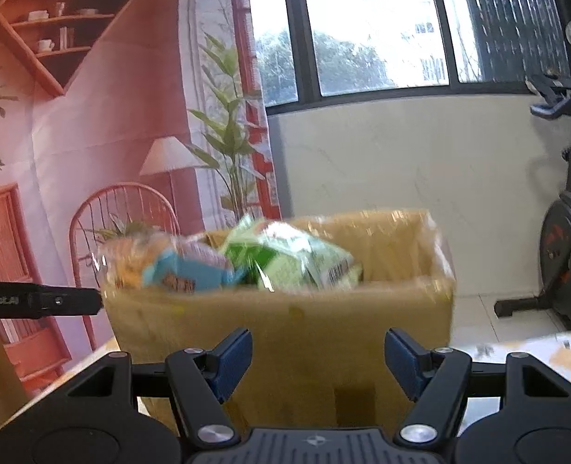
distance from camera to the green-and-white crinkled packet located at <291, 262>? A rough figure will do.
About 31cm.
the depth at the point at <166, 133>? A rough figure will do.
114cm from the camera.
the point at <242, 256> vs the point at <526, 179>, which is further away
the point at <526, 179>
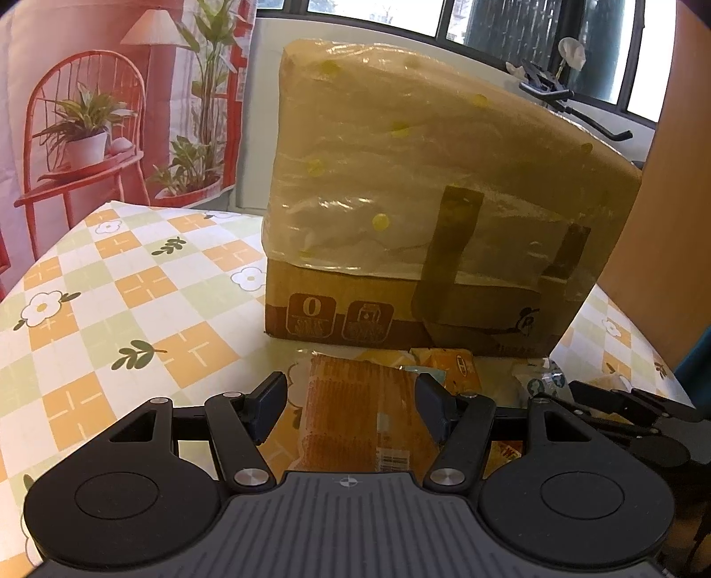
distance from camera to the point at <528, 558>? A rough figure will do.
About 4cm.
the depth at the tall cardboard box located at <436, 209>? A rough figure will do.
20cm from the camera.
the tablecloth located at <133, 303> vs the point at <254, 105>, which is further away
the point at <254, 105>
